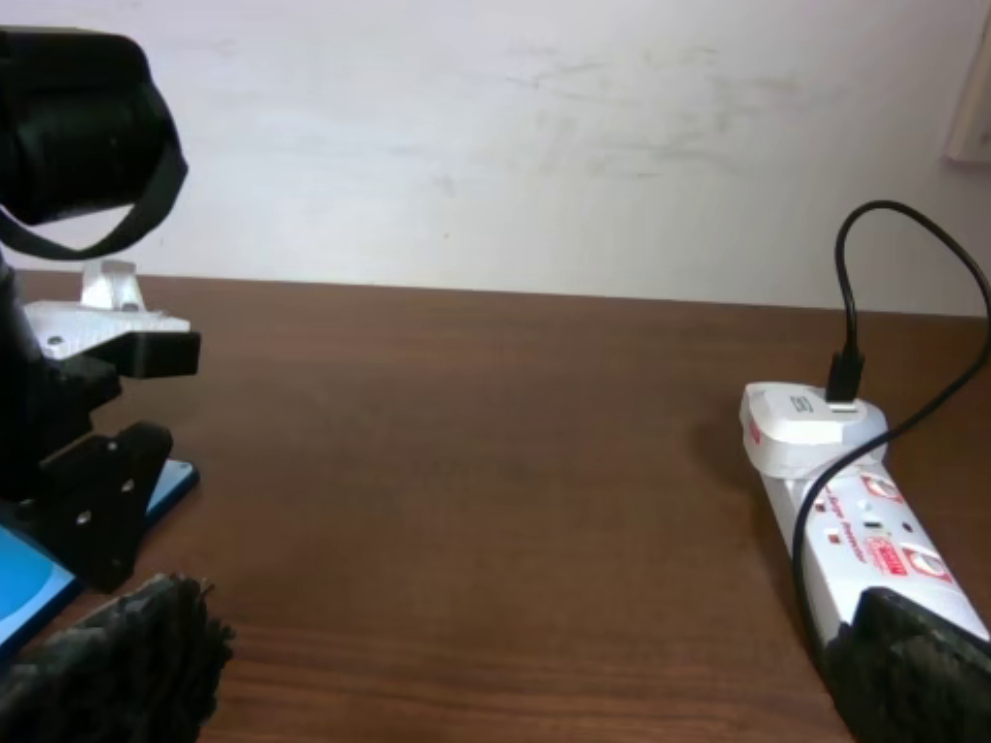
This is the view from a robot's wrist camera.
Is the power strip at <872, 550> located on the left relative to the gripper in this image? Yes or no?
No
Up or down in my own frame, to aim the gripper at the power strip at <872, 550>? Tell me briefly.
It's down.
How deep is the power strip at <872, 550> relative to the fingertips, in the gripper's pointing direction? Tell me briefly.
About 17.8 cm along the axis.
